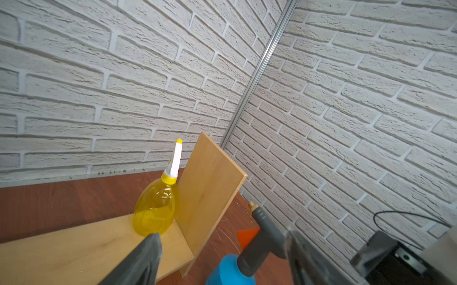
Q: Would pulling the yellow spray bottle @ (x=154, y=214) to the left bring it closer to the centre of the photo?
A: no
Q: If the image were wrongly displayed as its mirror image, which way would one look from the yellow spray bottle @ (x=154, y=214) to find the blue pressure sprayer @ (x=262, y=240), left or right?
A: left
